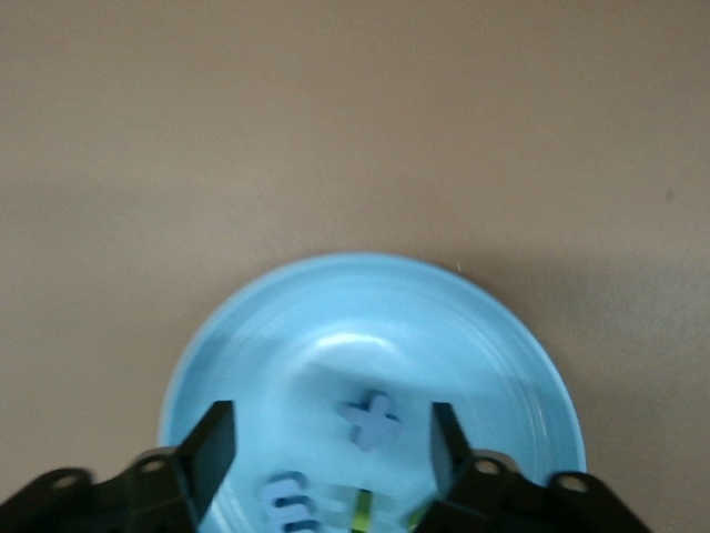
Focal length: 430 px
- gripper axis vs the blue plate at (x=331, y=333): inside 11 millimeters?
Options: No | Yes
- No
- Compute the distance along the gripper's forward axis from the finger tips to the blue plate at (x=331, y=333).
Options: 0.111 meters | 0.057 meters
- 0.057 meters
